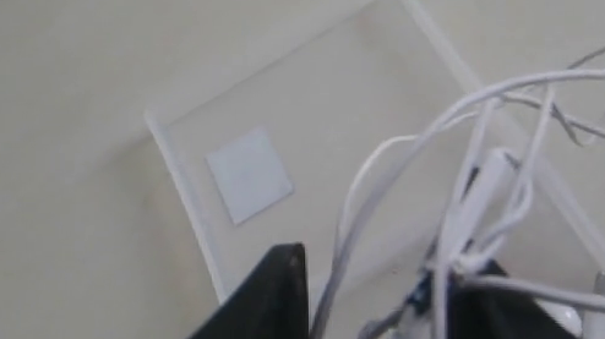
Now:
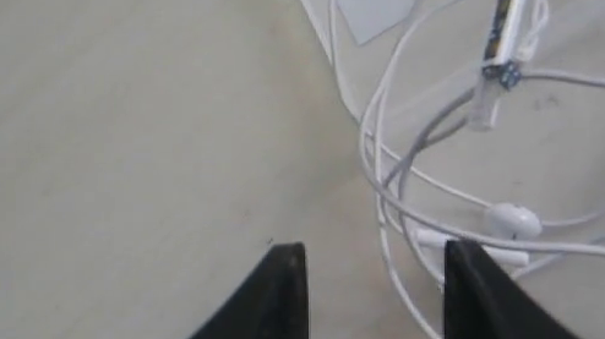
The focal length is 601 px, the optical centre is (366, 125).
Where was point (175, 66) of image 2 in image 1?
[33, 245]
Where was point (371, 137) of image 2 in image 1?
hidden
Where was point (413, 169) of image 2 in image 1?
out of view
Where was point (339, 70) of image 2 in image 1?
[213, 255]
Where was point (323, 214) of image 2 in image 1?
out of view
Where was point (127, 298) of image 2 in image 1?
out of view
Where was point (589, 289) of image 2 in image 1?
out of view
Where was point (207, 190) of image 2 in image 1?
out of view
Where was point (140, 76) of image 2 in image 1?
out of view
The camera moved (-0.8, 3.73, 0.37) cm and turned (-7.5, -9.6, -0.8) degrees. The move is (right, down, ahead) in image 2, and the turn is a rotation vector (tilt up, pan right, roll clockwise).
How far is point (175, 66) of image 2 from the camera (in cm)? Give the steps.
In image 1: (33, 245)
Lens distortion: small
Corrected for the turn = (33, 245) rotated by (7.5, 9.6, 0.8) degrees = (158, 155)
Disparity in y = 155 − 66 = 89 px
Pixels from centre = 155 − 125 = 30 px
Depth = (focal length × move down − pixels from centre × move ahead) / disparity = (601 × 3.73 − 30 × 0.37) / 89 = (2241.73 − 11.1) / 89 = 2230.63 / 89 = 25.1 cm
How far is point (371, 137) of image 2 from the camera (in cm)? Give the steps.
In image 1: hidden, so can't triangulate
Depth by eye ≈ 20.8 cm
